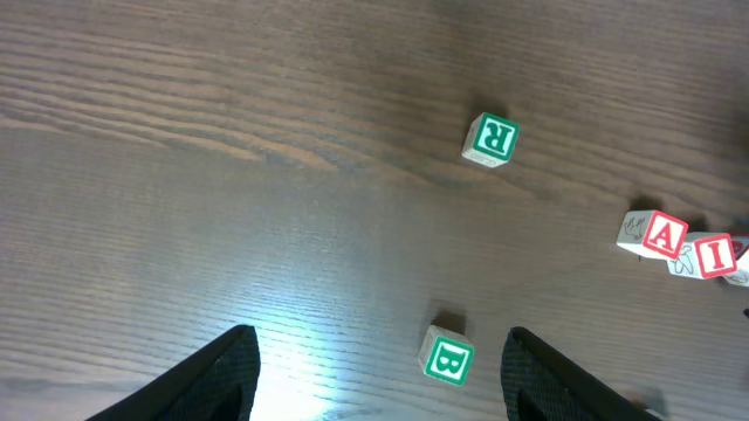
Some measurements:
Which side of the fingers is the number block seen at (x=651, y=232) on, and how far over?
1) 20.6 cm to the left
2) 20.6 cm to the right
2
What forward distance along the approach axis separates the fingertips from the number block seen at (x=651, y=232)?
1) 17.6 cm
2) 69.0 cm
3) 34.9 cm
1
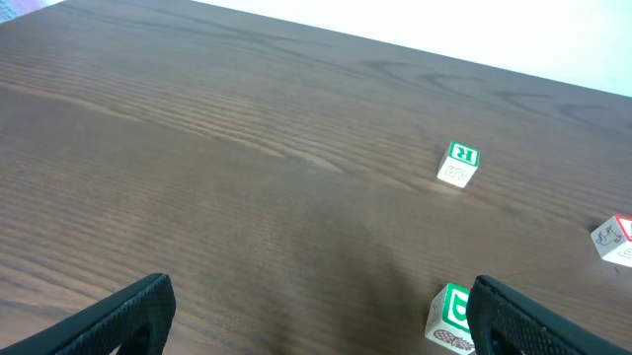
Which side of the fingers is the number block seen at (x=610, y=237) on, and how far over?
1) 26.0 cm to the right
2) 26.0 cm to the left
1
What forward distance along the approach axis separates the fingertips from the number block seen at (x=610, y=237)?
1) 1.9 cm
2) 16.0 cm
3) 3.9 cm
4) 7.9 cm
2
